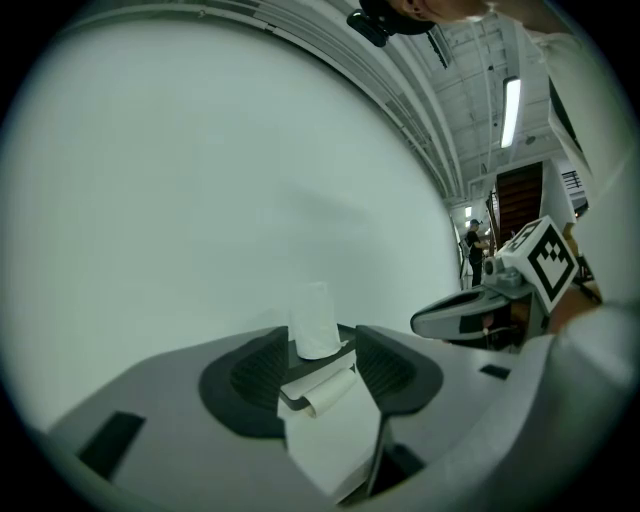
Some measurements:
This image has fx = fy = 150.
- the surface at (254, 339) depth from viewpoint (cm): 9
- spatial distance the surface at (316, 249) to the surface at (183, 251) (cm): 24
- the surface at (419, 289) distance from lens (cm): 71
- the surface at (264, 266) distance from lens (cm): 25
